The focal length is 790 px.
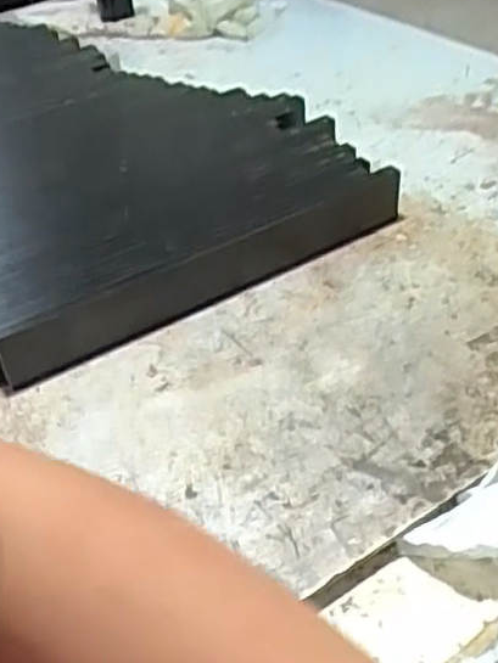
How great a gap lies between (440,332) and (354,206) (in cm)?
15.9

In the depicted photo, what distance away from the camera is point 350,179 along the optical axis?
0.748 metres

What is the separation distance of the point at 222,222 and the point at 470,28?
2.473 ft

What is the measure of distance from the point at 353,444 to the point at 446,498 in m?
0.076

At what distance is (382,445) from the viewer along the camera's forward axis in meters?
0.543

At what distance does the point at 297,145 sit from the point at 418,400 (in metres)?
0.333

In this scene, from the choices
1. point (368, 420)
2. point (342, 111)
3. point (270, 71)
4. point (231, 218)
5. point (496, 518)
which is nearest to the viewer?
point (496, 518)

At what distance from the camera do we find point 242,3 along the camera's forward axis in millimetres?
1211

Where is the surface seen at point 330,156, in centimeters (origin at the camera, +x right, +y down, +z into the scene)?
(7.8, -16.6, 78.1)

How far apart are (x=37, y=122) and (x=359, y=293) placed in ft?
1.544

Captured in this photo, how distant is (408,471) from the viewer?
1.716 feet

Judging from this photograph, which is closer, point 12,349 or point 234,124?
point 12,349

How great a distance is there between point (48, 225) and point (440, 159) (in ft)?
1.344

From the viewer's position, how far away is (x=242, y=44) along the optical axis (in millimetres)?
1166

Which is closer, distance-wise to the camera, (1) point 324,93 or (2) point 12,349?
(2) point 12,349

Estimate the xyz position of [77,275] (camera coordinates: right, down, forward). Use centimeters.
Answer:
(-14.1, -4.5, 65.9)

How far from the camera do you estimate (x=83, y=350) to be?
0.636 meters

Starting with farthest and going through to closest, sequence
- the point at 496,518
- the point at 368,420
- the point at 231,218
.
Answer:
the point at 231,218 > the point at 368,420 > the point at 496,518

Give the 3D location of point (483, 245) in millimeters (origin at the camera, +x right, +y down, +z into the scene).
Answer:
(213, -77, 731)

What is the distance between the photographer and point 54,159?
2.762ft

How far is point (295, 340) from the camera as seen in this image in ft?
2.118

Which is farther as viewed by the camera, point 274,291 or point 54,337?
point 274,291

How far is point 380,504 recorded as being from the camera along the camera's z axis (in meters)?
0.502
